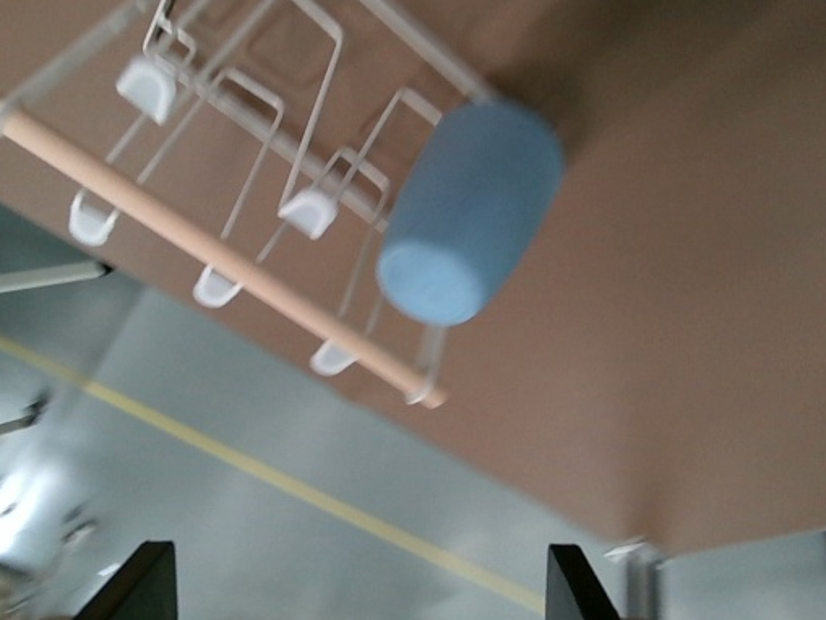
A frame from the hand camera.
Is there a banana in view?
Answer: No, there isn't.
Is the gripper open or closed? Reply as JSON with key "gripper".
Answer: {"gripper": "open"}
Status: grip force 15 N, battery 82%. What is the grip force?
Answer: 15 N
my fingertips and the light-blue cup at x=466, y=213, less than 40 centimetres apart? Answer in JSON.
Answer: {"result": true}
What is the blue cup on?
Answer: The blue cup is on a white wire rack.
